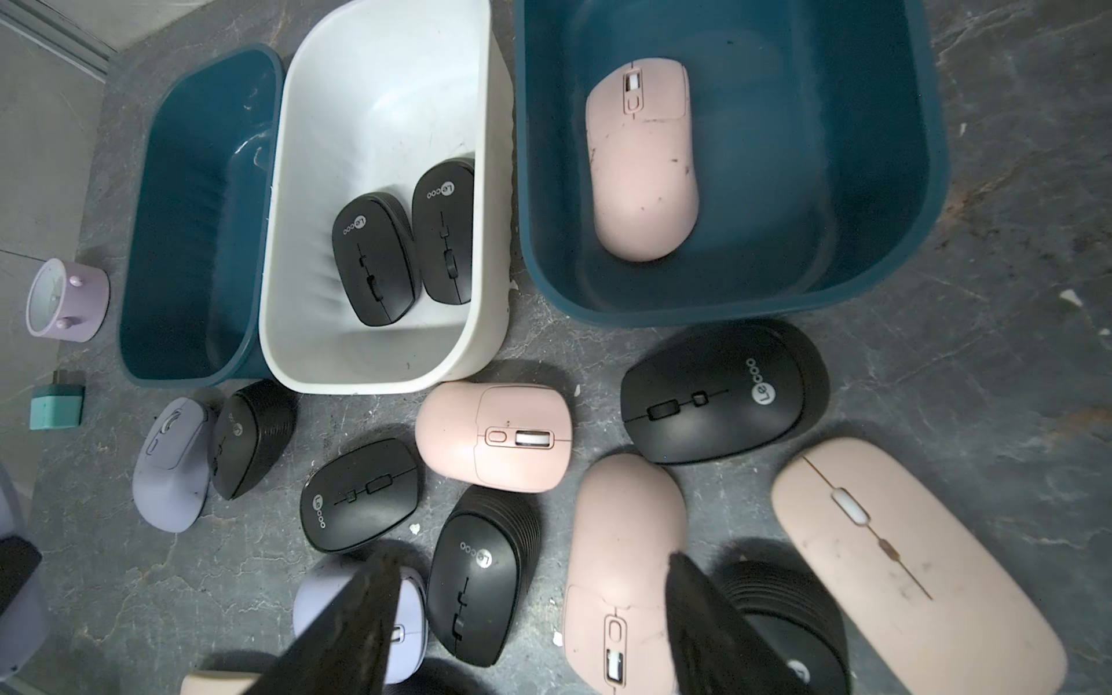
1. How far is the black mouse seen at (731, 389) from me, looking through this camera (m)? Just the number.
0.185
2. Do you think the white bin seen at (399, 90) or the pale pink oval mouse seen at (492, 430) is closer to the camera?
pale pink oval mouse
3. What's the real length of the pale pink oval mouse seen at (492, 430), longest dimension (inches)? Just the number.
3.9
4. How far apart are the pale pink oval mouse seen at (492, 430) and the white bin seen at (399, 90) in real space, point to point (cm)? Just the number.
26.5
